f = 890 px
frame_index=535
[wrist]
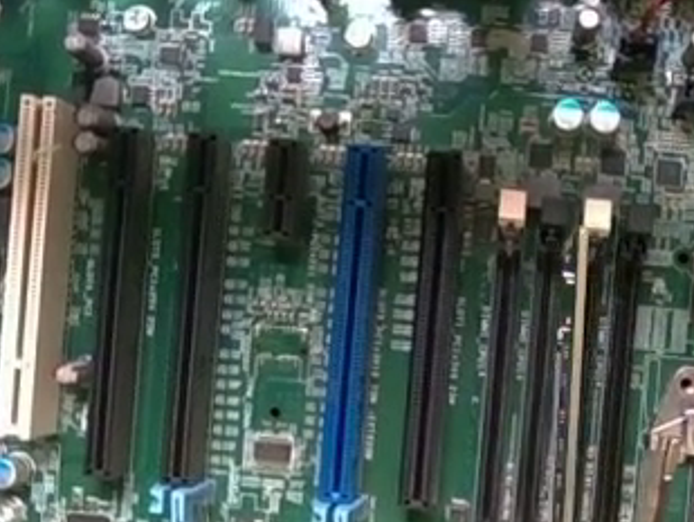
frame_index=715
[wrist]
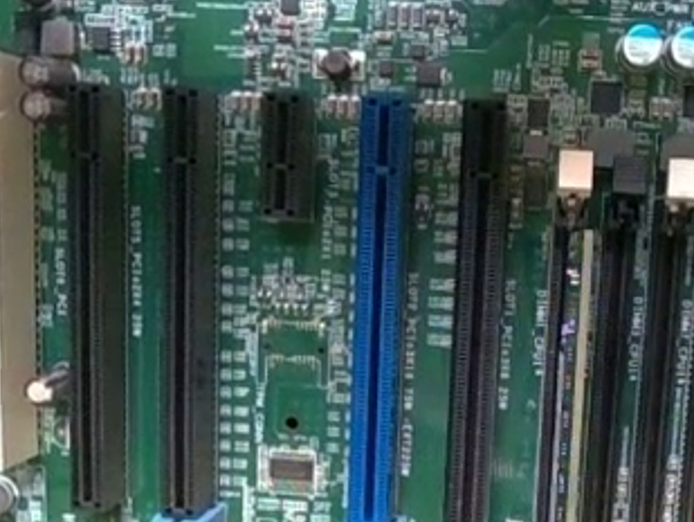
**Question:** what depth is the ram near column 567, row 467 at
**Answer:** About 18.3 cm.

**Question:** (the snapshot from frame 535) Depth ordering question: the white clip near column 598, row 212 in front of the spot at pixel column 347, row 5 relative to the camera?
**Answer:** Yep.

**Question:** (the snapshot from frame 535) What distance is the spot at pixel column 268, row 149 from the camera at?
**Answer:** About 23.5 cm.

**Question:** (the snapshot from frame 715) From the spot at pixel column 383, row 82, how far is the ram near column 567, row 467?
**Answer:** About 9.0 cm.

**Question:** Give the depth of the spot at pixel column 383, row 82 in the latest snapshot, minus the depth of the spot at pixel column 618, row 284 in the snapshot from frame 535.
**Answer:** -3.1 cm.

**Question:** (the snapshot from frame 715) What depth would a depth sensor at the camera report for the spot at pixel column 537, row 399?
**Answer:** About 18.4 cm.

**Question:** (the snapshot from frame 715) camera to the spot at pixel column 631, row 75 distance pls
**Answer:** About 17.8 cm.

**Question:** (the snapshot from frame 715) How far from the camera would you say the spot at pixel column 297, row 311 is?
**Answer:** About 19.5 cm.

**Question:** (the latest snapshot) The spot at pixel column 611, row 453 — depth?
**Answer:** About 18.0 cm.

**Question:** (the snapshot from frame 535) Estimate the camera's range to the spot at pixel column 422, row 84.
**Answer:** About 23.7 cm.

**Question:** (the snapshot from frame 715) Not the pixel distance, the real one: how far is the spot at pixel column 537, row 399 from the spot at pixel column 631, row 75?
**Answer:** About 7.0 cm.

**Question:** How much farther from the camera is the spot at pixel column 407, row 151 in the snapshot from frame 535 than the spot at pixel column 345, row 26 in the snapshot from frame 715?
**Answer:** 4.5 cm.

